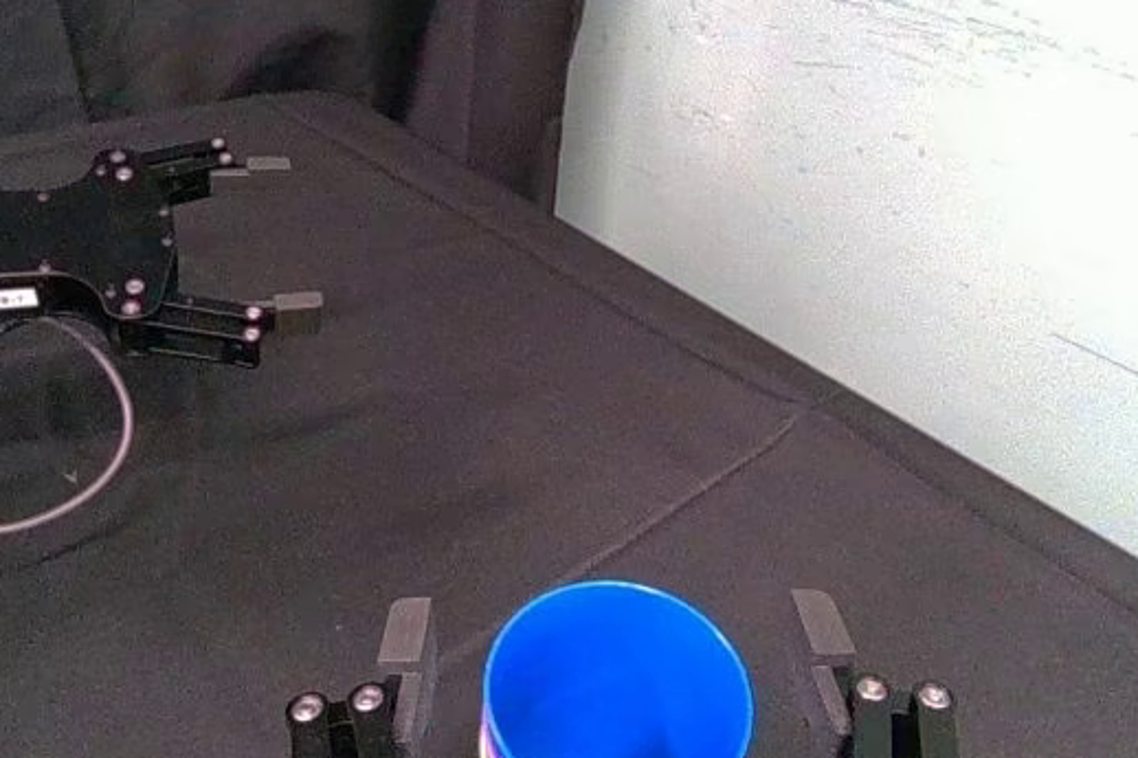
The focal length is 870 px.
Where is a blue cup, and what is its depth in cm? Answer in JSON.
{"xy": [618, 695], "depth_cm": 25.9}
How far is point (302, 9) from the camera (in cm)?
75.8
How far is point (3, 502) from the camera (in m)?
0.372
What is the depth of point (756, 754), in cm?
30.5
